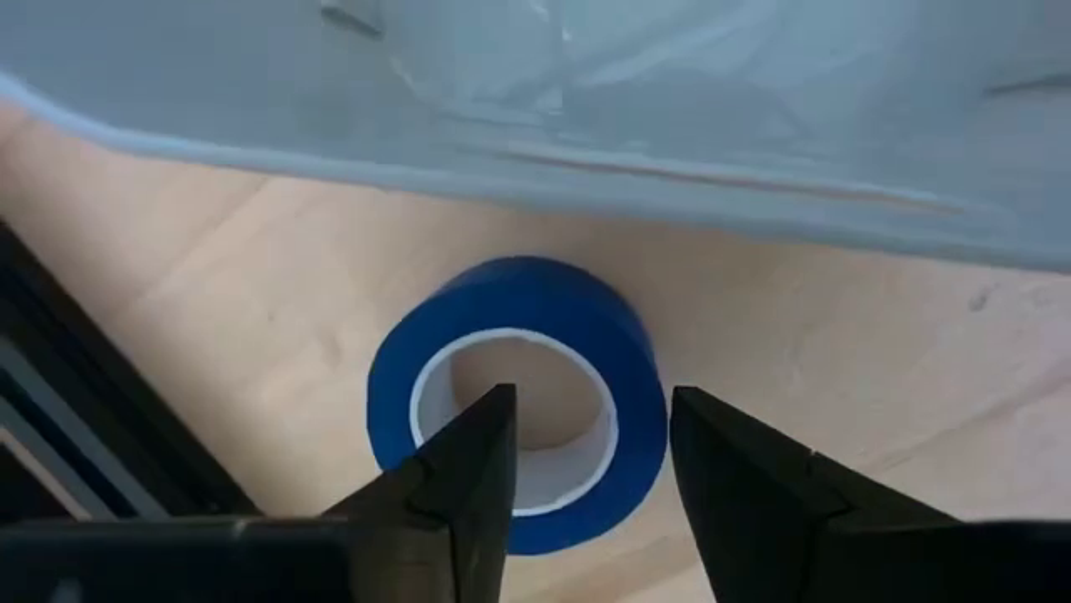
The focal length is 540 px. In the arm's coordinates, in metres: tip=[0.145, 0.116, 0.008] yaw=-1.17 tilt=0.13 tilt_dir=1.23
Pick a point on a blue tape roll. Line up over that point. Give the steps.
Blue tape roll: at (504, 359)
Going straight down, the gripper lands at: (589, 402)
Gap right in the picture ≈ -0.020 m
Gap up in the picture ≈ 0.004 m
Picture right, in the arm's axes = (cos(yaw), sin(yaw)) = (cos(-1.17), sin(-1.17)) = (0.390, -0.921)
Picture up, in the arm's axes = (-sin(yaw), cos(yaw)) = (0.921, 0.390)
Move = gap right × picture right + gap up × picture up = -0.020 × (0.390, -0.921) + 0.004 × (0.921, 0.390) = (-0.004, 0.020) m
Goal = tip + move = (0.145, 0.116) + (-0.004, 0.020) = (0.141, 0.136) m
Length of the move = √((-0.004)² + 0.020²) = 0.02040 m
Lined up before the move (within 0.02 m)? 0.02040 ≥ 0.02, so no
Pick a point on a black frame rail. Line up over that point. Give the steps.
Black frame rail: at (67, 421)
Going straight down, the gripper lands at: (589, 402)
Gap right in the picture ≈ -0.119 m
Gap up in the picture ≈ -0.009 m
Picture right, in the arm's axes = (cos(yaw), sin(yaw)) = (cos(-1.17), sin(-1.17)) = (0.390, -0.921)
Picture up, in the arm's axes = (-sin(yaw), cos(yaw)) = (0.921, 0.390)
Move = gap right × picture right + gap up × picture up = -0.119 × (0.390, -0.921) + (-0.009) × (0.921, 0.390) = (-0.055, 0.106) m
Goal = tip + move = (0.145, 0.116) + (-0.055, 0.106) = (0.090, 0.222) m
Length of the move = √((-0.055)² + 0.106²) = 0.119 m
Lined up before the move (within 0.02 m)? 0.119 ≥ 0.02, so no
